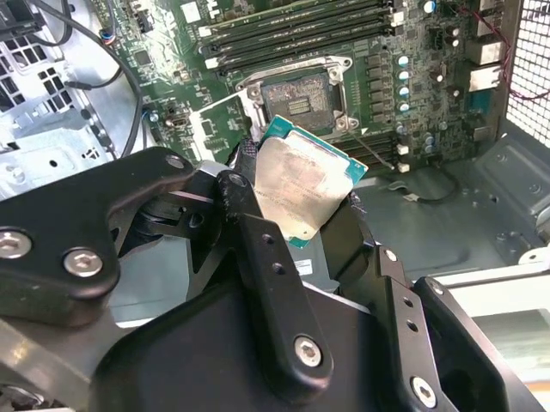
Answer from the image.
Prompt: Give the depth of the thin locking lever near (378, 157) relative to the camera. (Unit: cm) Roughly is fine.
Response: Maybe 34 cm.

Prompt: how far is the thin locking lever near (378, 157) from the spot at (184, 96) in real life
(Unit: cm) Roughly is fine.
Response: It's about 19 cm.

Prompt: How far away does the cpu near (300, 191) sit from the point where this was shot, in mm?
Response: Looks like 145 mm.

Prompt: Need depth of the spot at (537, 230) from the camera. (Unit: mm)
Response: Estimated at 219 mm.

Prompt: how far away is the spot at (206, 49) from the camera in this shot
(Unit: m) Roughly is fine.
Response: I'd say 0.27 m.

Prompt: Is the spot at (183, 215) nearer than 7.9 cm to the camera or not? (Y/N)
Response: N

